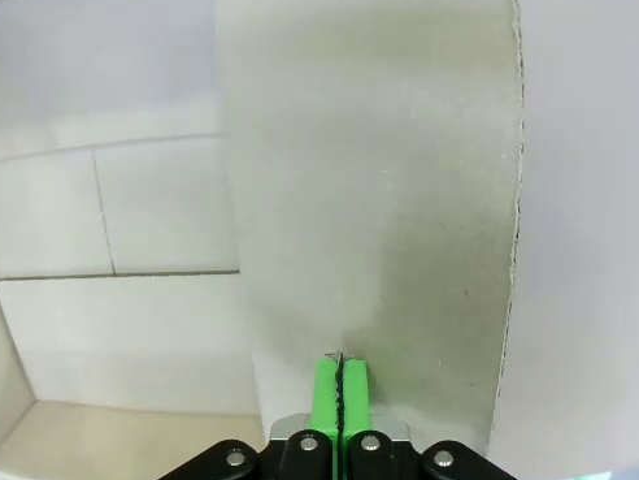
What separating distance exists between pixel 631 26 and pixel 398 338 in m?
0.259

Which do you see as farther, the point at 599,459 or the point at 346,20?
the point at 599,459

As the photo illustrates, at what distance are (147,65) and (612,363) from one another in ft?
1.326

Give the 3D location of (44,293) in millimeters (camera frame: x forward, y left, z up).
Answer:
(328, 217, -40)

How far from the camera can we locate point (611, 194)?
279 mm

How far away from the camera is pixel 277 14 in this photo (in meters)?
0.163

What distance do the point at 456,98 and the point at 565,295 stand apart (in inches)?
8.33

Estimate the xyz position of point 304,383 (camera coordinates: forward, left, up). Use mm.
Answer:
(203, 7, -63)

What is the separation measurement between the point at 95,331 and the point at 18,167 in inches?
5.50

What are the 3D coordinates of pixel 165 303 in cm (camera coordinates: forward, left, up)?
(32.4, 11.0, -4.5)

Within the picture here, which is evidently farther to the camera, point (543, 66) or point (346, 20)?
point (543, 66)

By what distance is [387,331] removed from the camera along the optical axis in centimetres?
18.8

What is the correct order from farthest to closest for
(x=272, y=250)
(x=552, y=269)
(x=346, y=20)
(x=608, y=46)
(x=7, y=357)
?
(x=7, y=357) → (x=552, y=269) → (x=608, y=46) → (x=272, y=250) → (x=346, y=20)

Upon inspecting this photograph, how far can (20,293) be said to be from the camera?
12.96 inches

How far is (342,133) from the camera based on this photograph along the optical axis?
17.2 cm

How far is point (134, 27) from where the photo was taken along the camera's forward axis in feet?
0.873

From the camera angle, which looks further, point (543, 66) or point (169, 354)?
point (169, 354)

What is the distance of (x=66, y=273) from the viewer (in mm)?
324

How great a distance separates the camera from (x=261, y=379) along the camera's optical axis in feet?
0.685

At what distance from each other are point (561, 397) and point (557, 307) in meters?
0.084

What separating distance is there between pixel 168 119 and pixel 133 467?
0.246 metres

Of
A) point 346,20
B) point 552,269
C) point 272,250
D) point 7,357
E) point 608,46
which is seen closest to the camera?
point 346,20

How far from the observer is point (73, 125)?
28.8 cm
